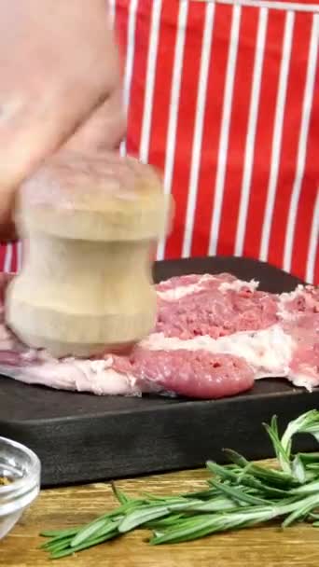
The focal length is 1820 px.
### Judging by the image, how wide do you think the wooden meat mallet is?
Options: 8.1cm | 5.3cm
5.3cm

